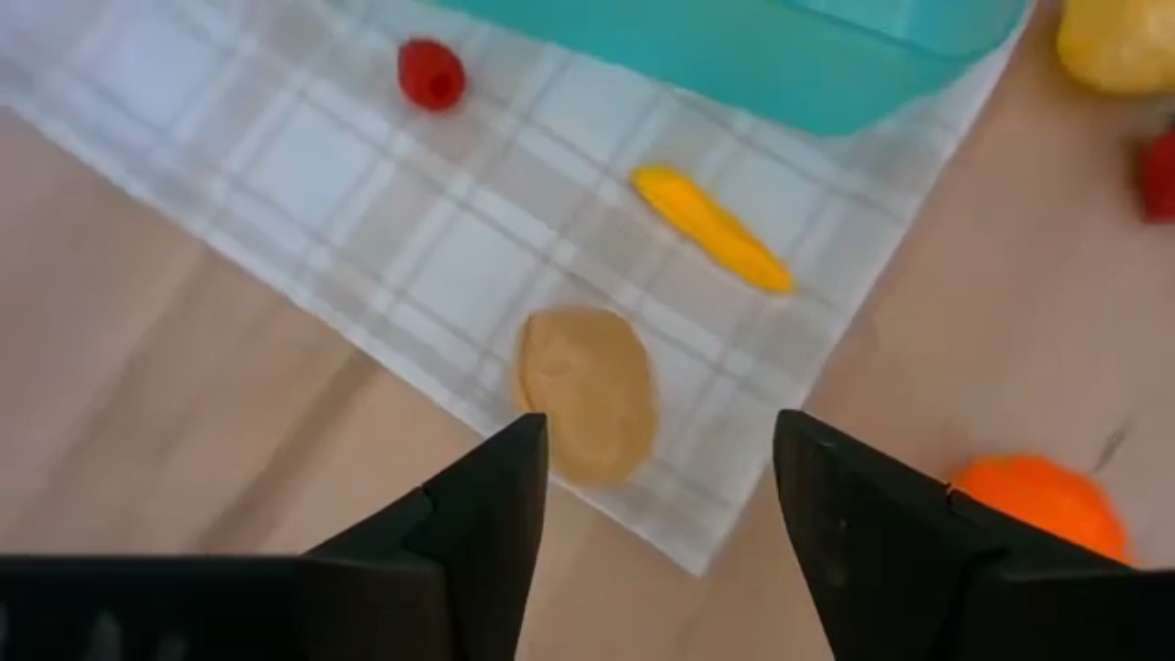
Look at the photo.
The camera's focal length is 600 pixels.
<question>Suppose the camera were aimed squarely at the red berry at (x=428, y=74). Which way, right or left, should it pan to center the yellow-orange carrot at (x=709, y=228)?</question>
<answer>right</answer>
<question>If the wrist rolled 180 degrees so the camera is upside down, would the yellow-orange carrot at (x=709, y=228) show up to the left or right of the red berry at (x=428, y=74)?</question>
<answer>left</answer>
